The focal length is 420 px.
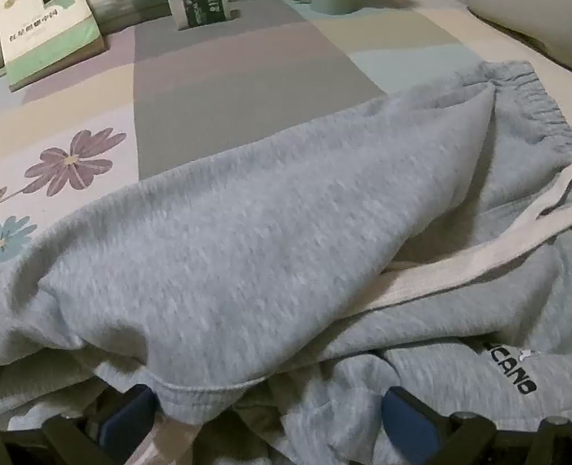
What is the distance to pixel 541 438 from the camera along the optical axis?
0.07 meters

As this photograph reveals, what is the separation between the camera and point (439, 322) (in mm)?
160

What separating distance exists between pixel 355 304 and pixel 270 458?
0.253 feet

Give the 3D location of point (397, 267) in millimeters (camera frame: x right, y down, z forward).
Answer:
(48, 14, 176)

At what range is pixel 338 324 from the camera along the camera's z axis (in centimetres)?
15.7

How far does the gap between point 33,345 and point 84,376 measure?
0.097ft

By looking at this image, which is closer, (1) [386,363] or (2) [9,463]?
(2) [9,463]

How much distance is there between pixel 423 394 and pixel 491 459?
0.221 ft

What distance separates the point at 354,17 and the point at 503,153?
37.0cm

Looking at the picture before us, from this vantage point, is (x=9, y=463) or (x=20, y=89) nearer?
(x=9, y=463)

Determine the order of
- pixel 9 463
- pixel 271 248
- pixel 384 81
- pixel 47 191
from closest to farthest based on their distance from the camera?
pixel 9 463, pixel 271 248, pixel 47 191, pixel 384 81

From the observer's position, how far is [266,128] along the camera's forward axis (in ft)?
1.18

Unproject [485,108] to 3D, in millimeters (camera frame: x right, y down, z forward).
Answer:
(151, -99, 288)

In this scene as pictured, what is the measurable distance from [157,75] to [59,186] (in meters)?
0.20

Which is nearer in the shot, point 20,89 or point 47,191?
point 47,191

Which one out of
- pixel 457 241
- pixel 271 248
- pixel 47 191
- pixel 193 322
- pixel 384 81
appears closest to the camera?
pixel 193 322

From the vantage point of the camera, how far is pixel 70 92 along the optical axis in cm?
47.8

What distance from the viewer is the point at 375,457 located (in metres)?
0.14

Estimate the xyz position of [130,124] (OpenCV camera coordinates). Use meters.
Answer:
(-0.154, -0.112, 0.395)

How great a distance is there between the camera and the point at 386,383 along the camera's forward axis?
0.483ft

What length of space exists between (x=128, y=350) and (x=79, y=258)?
0.180 feet

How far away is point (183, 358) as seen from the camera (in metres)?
0.13

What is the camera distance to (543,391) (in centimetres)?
14.1
